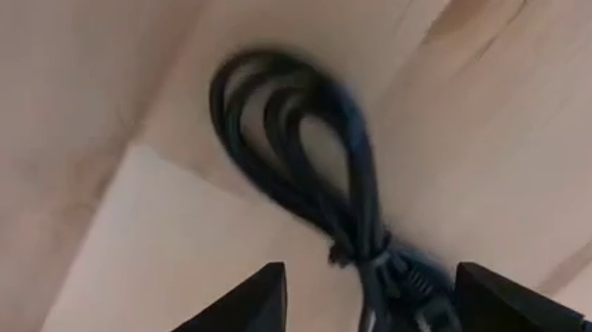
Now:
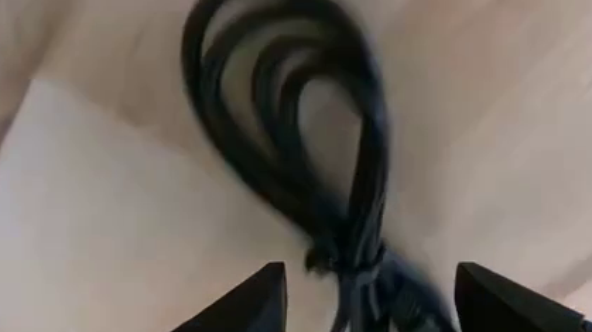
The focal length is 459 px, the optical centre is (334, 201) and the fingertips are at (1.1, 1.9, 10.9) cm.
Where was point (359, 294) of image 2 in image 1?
[375, 277]
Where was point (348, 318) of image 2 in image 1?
[370, 298]
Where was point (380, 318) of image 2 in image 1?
[400, 296]
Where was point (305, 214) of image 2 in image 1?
[324, 219]
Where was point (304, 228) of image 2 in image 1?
[325, 230]
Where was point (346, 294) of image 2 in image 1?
[365, 278]
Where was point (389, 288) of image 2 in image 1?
[400, 271]
